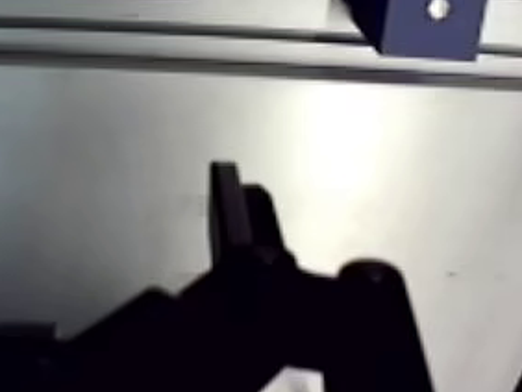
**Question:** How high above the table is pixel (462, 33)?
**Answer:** Its height is 66 millimetres.

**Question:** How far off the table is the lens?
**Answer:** It's 505 millimetres up.

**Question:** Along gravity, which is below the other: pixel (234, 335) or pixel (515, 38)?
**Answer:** It's pixel (515, 38).

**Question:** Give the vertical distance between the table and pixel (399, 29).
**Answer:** Its height is 66 millimetres.

